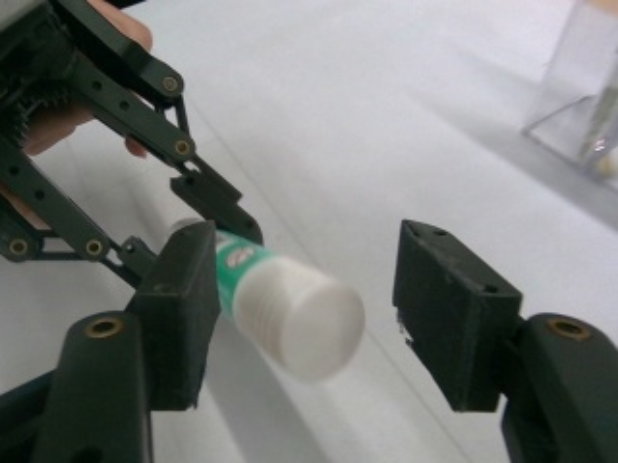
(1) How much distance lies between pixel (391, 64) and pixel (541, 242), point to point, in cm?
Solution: 16.9 centimeters
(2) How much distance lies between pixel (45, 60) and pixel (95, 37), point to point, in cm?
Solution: 1.7 centimeters
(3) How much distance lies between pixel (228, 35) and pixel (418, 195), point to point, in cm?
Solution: 23.0 centimeters
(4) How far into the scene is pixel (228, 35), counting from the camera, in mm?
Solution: 353 millimeters
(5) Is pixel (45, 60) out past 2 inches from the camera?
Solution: yes
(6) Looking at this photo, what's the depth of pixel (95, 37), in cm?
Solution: 12.4 centimeters
